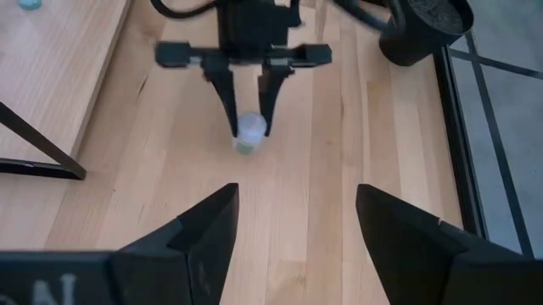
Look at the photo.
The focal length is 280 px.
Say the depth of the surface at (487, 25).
I'd estimate 225.7 cm.
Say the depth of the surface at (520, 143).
I'd estimate 181.7 cm.
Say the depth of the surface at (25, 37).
I'd estimate 30.1 cm.
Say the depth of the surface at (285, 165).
I'd estimate 37.0 cm.
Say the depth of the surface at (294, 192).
I'd estimate 35.9 cm.
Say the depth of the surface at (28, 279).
I'd estimate 3.4 cm.
